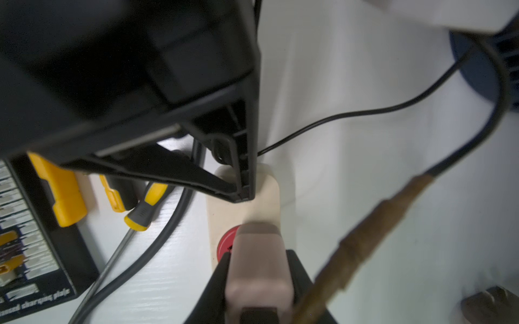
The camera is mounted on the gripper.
Please say if the brown-sleeved lead @ (307, 306) is on the left or right of the tool.
Answer: Right
